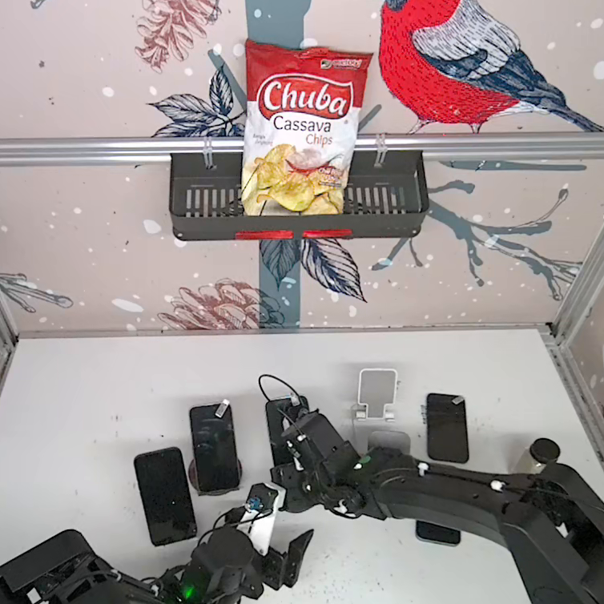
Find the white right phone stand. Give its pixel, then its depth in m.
(375, 394), 1.021 m
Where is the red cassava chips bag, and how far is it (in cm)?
(303, 106), 84.5 cm
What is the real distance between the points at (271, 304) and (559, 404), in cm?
60.2
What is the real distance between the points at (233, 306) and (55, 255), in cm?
36.6
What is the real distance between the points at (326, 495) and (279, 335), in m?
0.608
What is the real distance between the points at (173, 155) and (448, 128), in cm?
45.5
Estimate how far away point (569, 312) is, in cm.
122.3
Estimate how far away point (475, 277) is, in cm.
119.6
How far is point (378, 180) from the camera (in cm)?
96.2
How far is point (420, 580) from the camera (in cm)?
89.1
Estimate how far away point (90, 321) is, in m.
1.248
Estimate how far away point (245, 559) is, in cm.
68.5
